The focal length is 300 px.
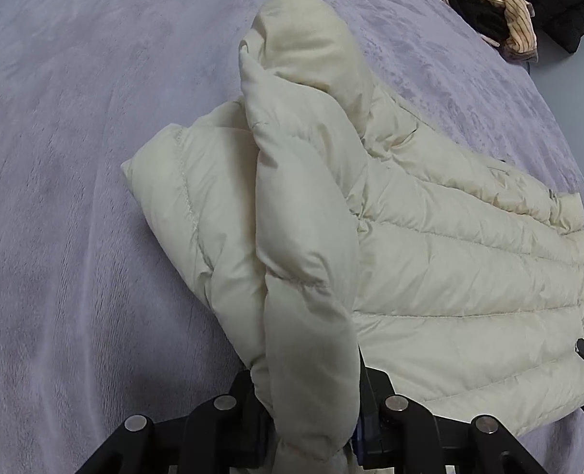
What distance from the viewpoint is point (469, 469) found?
0.05 metres

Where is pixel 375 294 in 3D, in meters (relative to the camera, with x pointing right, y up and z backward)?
(0.042, -0.029, -0.141)

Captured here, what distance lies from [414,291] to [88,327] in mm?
169

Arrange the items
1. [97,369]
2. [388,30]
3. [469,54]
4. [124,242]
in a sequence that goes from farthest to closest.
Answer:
[469,54] > [388,30] > [124,242] > [97,369]

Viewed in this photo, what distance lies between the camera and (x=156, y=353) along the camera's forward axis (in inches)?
4.66

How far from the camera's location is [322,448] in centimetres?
6.4

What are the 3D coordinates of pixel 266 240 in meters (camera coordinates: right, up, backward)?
(-0.007, -0.001, -0.082)

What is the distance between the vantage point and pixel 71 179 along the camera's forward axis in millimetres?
130

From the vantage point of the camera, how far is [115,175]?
0.14m

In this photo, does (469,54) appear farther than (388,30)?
Yes

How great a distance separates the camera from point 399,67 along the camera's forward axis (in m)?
0.28

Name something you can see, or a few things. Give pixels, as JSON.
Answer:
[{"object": "lavender plush bed cover", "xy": [44, 181]}]

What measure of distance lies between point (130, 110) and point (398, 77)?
258mm

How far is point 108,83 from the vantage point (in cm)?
15.3

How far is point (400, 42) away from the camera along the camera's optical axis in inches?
11.97

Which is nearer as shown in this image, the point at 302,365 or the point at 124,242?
the point at 302,365

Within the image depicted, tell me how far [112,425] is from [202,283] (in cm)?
8.9

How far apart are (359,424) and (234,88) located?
0.679 ft
